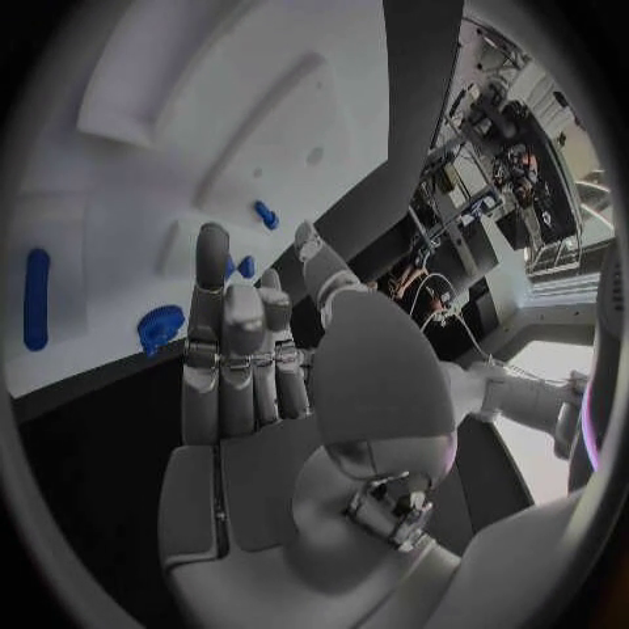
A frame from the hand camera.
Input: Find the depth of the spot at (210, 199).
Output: roughly 10.3 centimeters
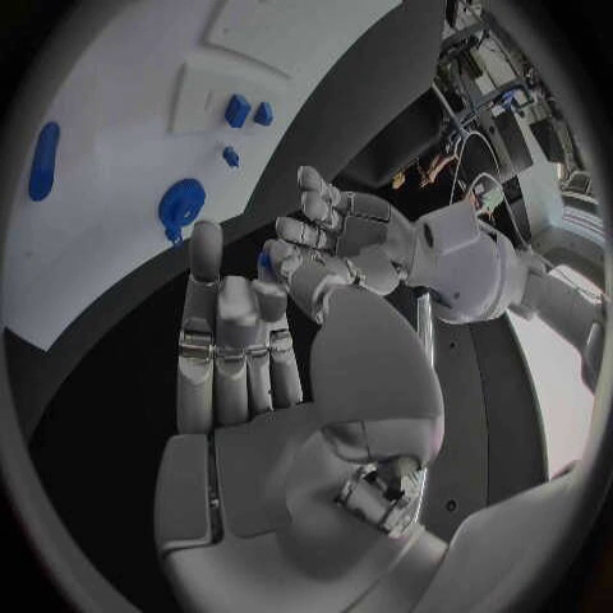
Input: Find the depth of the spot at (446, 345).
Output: roughly 156.3 centimeters
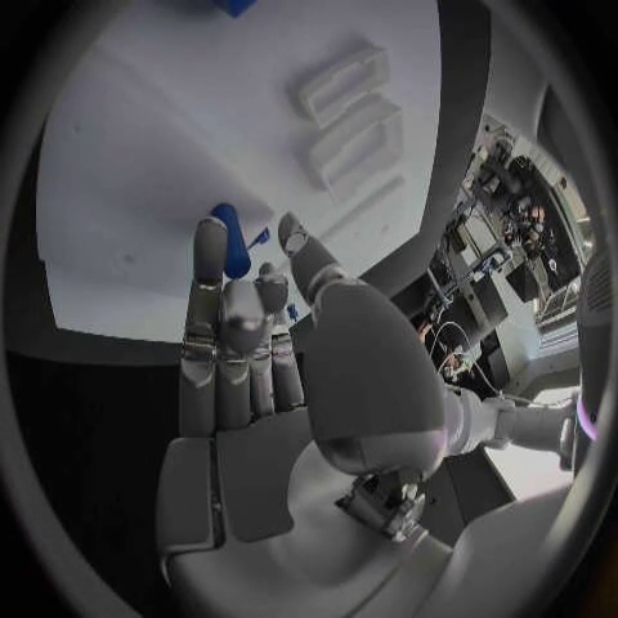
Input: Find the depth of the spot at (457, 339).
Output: roughly 94.8 centimeters
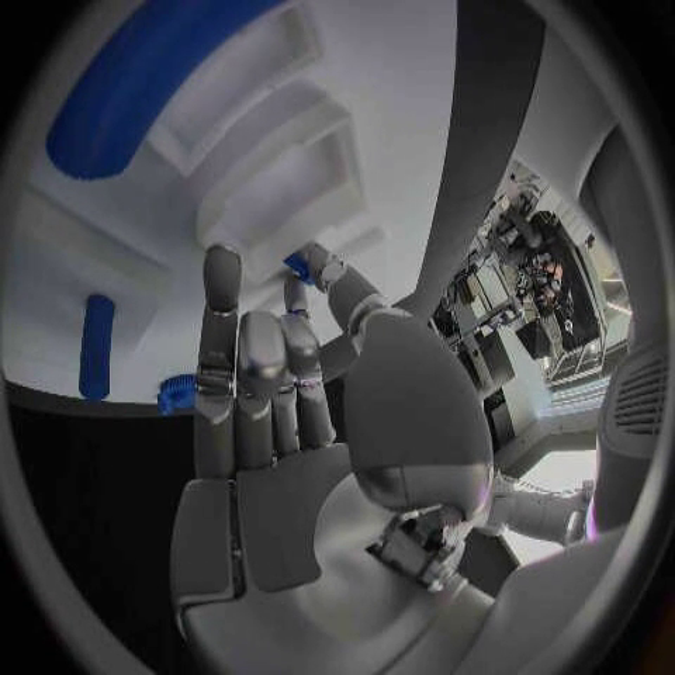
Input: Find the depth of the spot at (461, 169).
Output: roughly 10.3 centimeters
